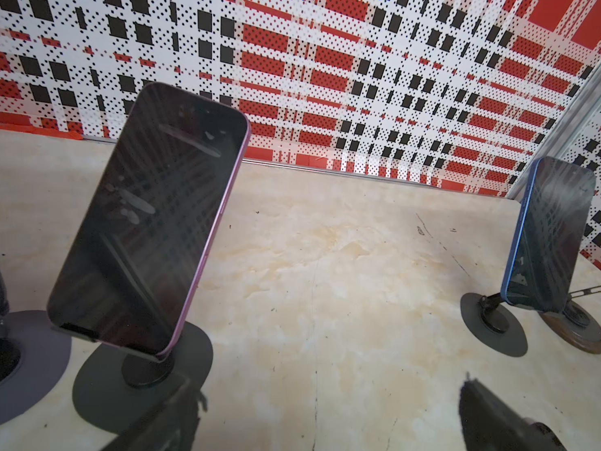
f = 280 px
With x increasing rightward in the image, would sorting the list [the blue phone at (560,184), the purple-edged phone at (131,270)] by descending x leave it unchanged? Yes.
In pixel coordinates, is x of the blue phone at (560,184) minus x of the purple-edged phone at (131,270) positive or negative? Positive.
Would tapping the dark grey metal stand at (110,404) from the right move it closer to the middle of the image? No.
